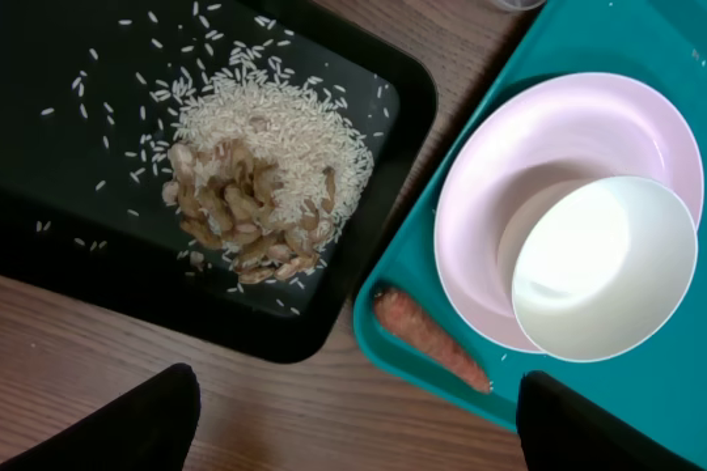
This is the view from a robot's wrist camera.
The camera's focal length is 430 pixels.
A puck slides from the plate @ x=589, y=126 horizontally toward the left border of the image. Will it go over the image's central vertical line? yes
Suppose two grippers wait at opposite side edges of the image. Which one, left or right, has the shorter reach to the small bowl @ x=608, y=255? right
